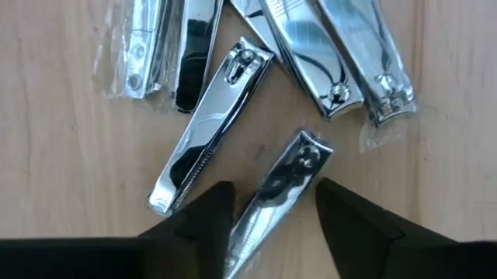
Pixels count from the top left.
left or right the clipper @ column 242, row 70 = Left.
